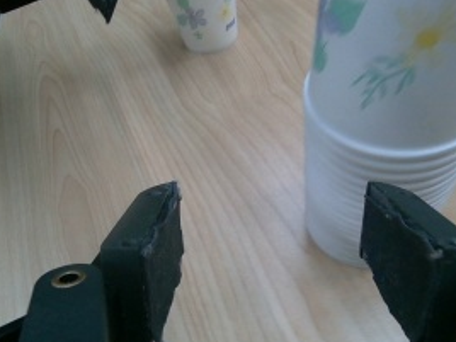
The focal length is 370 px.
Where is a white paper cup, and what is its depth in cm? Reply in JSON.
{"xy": [347, 162], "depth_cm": 14.5}
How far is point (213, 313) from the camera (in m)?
0.21
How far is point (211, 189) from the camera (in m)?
0.26
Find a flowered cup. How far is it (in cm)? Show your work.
Location: (201, 5)
Endpoints: (176, 19), (235, 19)
Size in the image = 235 - 176 = 59 px
Physical size: about 5.3 cm
Distance = focal length * physical size / size in the image = 370 * 5.3 / 59 = 33.2 cm
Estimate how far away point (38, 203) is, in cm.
27.9
